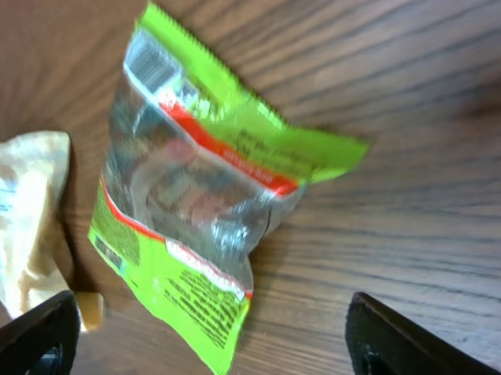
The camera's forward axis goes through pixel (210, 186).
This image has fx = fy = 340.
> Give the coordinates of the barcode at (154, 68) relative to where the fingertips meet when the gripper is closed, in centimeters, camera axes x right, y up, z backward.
(-2.9, 9.6, -7.9)
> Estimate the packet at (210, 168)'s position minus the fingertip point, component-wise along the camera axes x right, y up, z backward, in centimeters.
(0.0, 4.4, -7.3)
